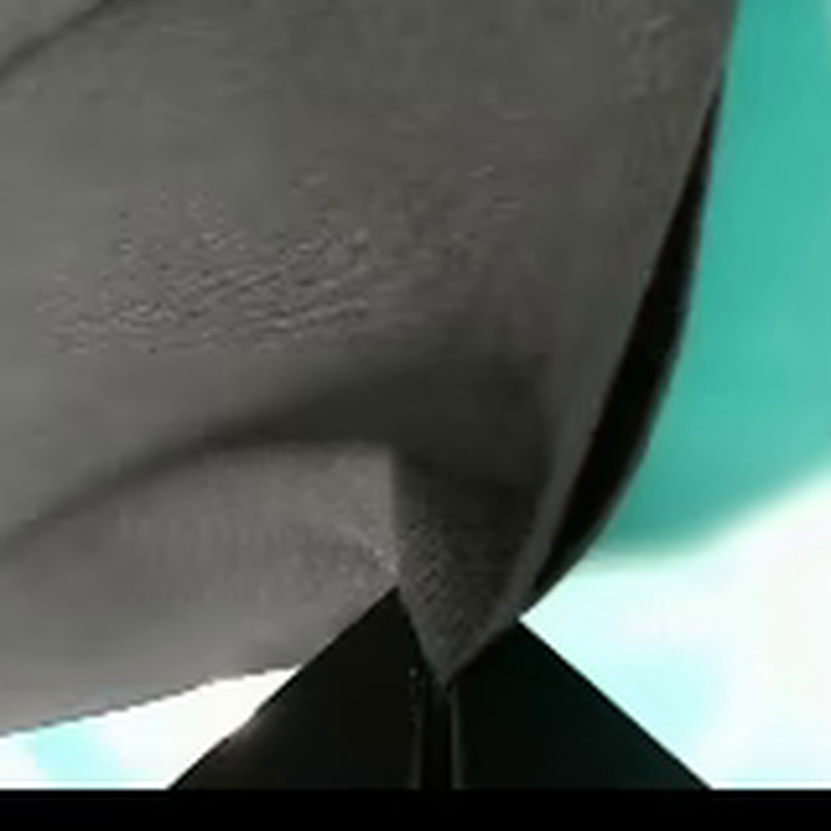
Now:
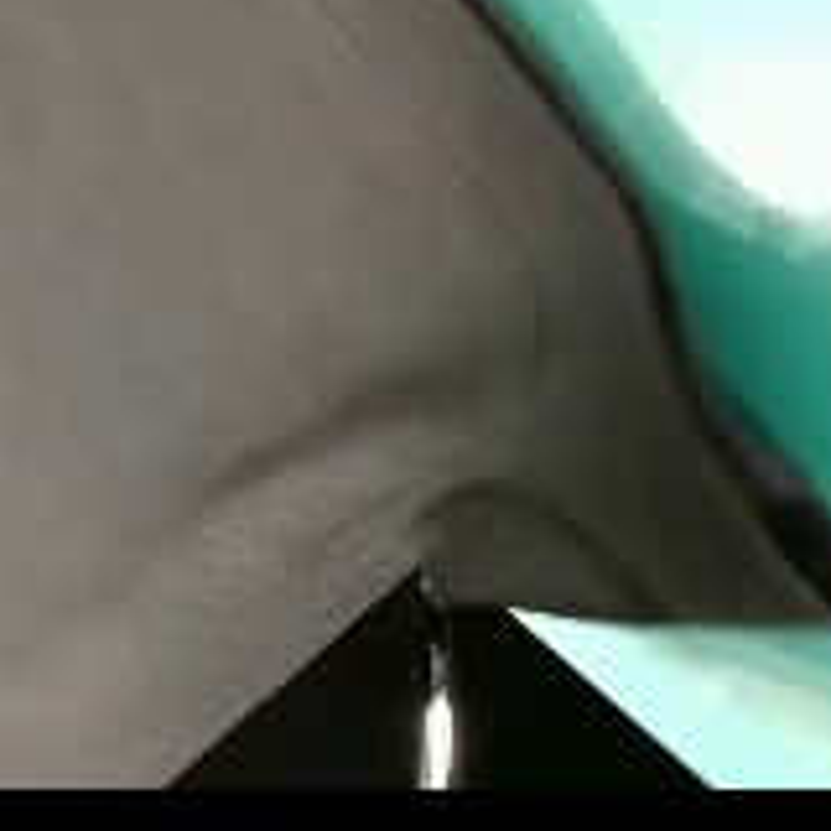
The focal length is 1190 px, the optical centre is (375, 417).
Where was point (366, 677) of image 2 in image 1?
on the gripper
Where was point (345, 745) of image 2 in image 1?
on the gripper
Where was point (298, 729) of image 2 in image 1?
on the gripper
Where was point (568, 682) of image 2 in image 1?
on the gripper
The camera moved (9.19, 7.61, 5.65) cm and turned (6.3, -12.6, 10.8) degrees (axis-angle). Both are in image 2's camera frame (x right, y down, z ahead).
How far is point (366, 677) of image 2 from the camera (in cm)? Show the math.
In image 1: it moves with the camera, so can't triangulate
Depth ≈ 13.0 cm
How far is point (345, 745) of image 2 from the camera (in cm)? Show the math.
In image 1: it moves with the camera, so can't triangulate
Depth ≈ 11.6 cm
